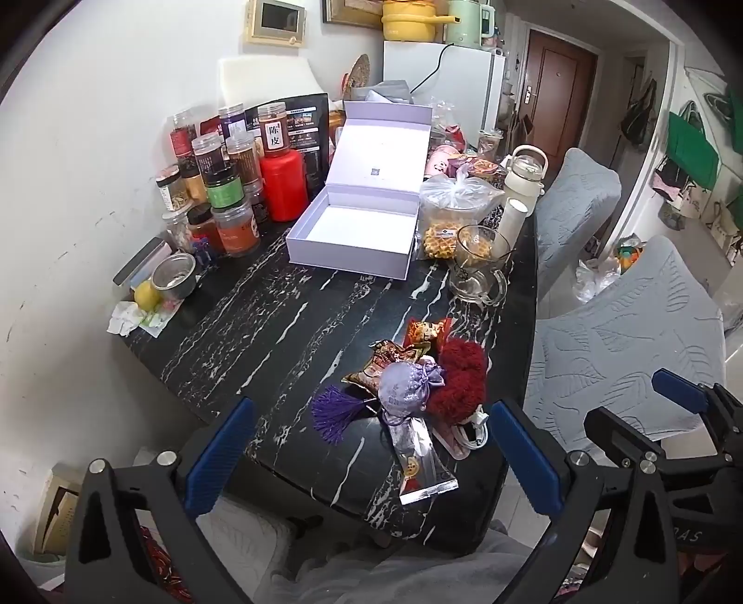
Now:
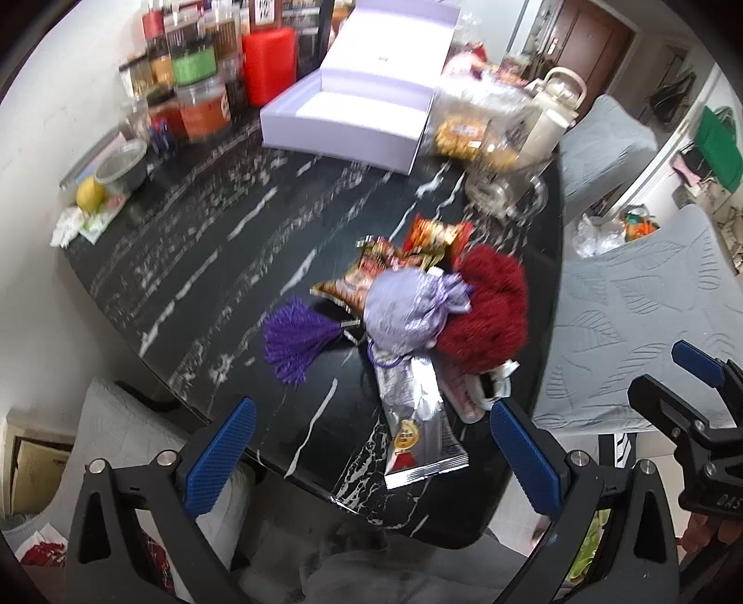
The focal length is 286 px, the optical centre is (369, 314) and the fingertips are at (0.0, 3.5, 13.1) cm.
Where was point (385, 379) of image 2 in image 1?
[395, 433]
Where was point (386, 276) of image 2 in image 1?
[391, 367]
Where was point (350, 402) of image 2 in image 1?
[374, 451]
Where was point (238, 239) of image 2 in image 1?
[283, 342]
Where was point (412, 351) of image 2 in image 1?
[411, 414]
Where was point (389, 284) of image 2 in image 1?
[392, 372]
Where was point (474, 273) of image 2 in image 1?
[448, 359]
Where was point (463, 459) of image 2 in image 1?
[454, 482]
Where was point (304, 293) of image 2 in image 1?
[337, 382]
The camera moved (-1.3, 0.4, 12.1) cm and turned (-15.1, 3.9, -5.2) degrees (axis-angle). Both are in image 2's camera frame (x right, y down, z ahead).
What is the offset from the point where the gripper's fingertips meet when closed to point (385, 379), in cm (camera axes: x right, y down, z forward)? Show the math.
In image 1: (395, 433)
Lens distortion: too large to triangulate
Estimated depth ≈ 21.0 cm
Right of the camera = (x − centre x) × depth / focal length = (385 − 369) × 21.0 / 286 = 1.2 cm
Down from the camera = (y − centre y) × depth / focal length = (379 − 314) × 21.0 / 286 = 4.8 cm
Offset = (right, down, depth) − fingertips = (1.2, 4.8, 21.0) − (0.0, 3.5, 13.1) = (1.2, 1.3, 7.9) cm
Between the fingers? no
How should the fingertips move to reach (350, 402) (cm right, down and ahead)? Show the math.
In image 1: (374, 451)
Lens distortion: too large to triangulate
Estimated depth ≈ 22.7 cm
Right of the camera ≈ -1.6 cm
Down from the camera ≈ 7.2 cm
Offset = (right, down, depth) − fingertips = (-1.6, 7.2, 22.7) − (0.0, 3.5, 13.1) = (-1.6, 3.7, 9.6) cm
Between the fingers? no
